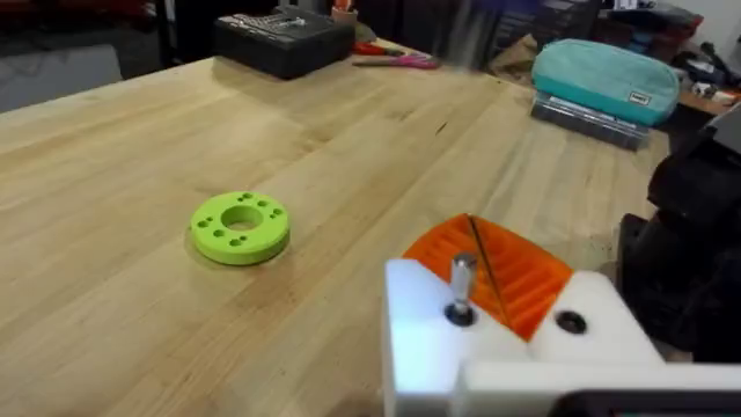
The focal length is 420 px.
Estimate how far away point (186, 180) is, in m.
0.459
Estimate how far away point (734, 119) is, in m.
0.334
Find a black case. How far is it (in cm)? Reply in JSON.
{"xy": [290, 42], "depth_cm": 69.2}
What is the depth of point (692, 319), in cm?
36.0
